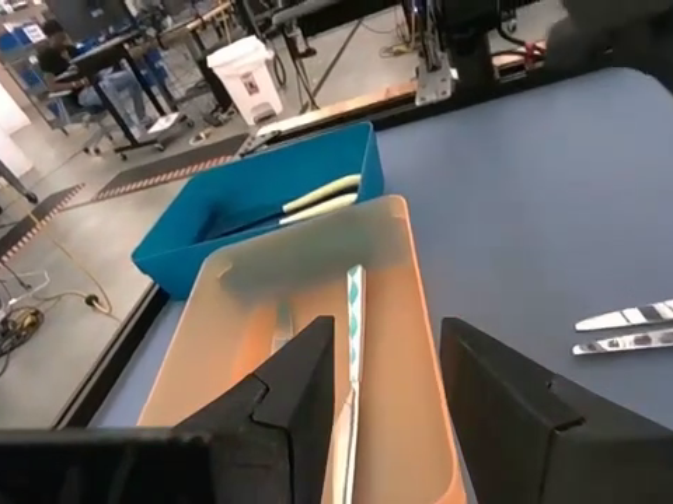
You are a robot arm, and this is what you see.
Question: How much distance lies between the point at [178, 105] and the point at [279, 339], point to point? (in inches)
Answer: 189.8 in

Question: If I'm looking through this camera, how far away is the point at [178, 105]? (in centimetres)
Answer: 466.8 cm

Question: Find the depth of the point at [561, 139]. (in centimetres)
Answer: 46.8 cm

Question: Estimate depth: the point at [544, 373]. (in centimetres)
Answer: 7.4 cm

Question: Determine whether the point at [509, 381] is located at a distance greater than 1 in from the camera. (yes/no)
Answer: Yes

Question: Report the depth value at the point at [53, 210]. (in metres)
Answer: 3.920 m

